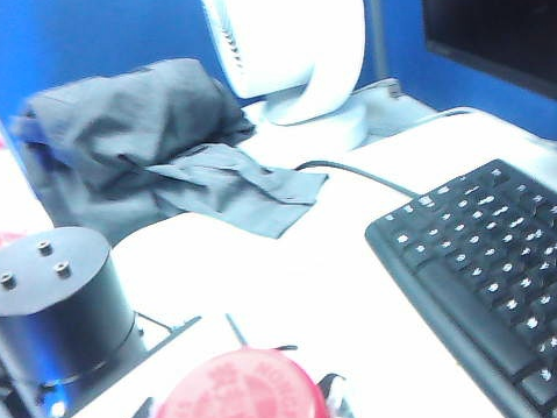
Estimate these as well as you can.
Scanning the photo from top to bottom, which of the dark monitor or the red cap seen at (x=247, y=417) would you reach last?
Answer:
the red cap
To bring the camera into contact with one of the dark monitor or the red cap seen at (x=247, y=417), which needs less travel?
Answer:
the red cap
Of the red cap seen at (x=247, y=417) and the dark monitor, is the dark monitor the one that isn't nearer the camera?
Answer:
yes
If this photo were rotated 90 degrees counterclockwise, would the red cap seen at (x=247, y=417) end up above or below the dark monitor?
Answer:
below
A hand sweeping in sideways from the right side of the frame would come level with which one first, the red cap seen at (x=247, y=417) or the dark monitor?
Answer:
the dark monitor
